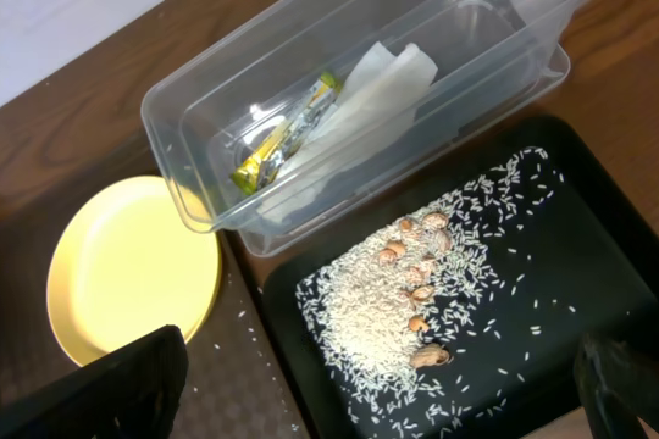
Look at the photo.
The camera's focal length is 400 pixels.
the yellow plate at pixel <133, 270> offset left or right of the gripper = left: 0.238 meters
distance camera to the yellow plate = 0.384 meters
the dark serving tray at pixel <603, 267> offset from gripper (L/R) = right: 0.171 meters
fingers to the dark serving tray at pixel <603, 267> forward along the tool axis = 0.185 meters
